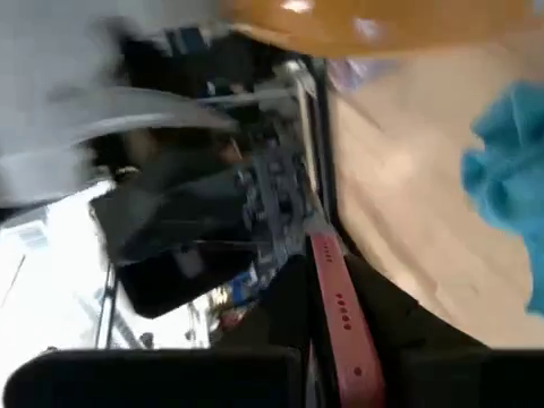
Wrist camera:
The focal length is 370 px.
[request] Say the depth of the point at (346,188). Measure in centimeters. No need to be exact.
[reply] 71 centimeters
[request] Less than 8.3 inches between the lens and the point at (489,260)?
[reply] no
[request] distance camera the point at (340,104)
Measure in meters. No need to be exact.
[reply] 0.60 meters
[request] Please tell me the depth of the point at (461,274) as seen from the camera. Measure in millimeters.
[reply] 382 millimeters
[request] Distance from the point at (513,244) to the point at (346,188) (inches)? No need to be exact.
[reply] 17 inches
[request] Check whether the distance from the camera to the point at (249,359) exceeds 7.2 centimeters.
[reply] no
